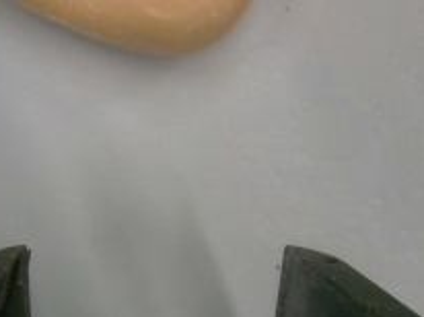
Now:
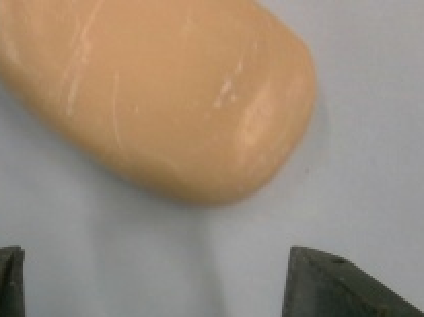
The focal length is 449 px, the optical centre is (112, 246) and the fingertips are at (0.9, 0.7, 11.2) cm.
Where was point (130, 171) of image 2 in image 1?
[98, 25]
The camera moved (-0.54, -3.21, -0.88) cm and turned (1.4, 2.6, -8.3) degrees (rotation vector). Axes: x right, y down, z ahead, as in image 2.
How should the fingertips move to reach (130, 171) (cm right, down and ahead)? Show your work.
In image 1: (98, 25)
Lens distortion: small
Without the rotation = (98, 25) rotated by (-1.4, -2.6, 8.3) degrees = (109, 37)
Parallax in y = 37 - 171 = -134 px
Pixels from centre = 37 - 246 = -209 px
Depth = (focal length · move down - pixels from centre · move ahead) / parallax = (449 · (-3.21) - (-209) · (-0.88)) / (-134) = (-1441.29 - 183.92) / (-134) = -1625.21 / (-134) = 12.1 cm
Right of the camera = (x - centre x) · depth / focal length = (130 - 112) · 12.1 / 449 = 0.5 cm
Down from the camera = (y - centre y) · depth / focal length = (171 - 246) · 12.1 / 449 = -2.0 cm
Offset = (right, down, depth) - fingertips = (0.5, -2.0, 12.1) - (0.9, 0.7, 11.2) = (-0.4, -2.7, 0.9) cm
Is that point where the fingertips would close? no
